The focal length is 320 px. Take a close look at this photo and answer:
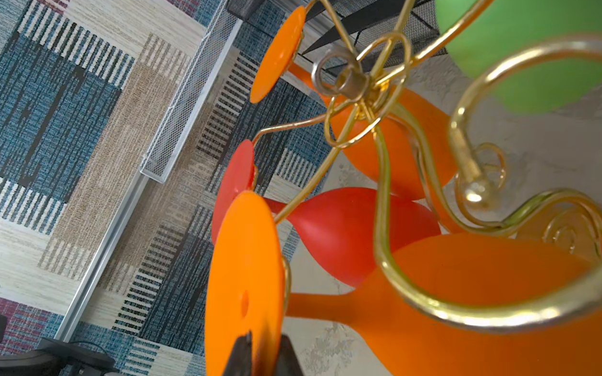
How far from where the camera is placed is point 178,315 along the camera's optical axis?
0.769m

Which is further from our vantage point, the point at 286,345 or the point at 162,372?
the point at 162,372

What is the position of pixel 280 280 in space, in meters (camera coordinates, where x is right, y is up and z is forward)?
(-0.006, -0.024, 0.090)

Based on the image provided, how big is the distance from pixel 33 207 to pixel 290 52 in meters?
0.677

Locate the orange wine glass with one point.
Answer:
(240, 285)

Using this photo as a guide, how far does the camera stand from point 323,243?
255mm

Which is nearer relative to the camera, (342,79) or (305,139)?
(342,79)

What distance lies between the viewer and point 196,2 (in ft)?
2.284

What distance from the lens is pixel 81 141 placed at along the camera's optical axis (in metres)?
0.629

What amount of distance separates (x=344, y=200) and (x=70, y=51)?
0.663 m

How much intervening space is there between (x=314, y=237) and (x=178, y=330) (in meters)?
0.667

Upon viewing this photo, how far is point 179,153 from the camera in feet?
2.153

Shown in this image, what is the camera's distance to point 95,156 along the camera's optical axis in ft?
2.115

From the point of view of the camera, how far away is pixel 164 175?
0.617 m

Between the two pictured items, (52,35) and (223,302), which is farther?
(52,35)

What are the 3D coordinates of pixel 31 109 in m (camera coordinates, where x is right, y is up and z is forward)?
(-0.540, 0.147, 0.582)

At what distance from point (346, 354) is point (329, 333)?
0.053 metres

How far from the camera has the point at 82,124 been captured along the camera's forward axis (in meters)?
0.626
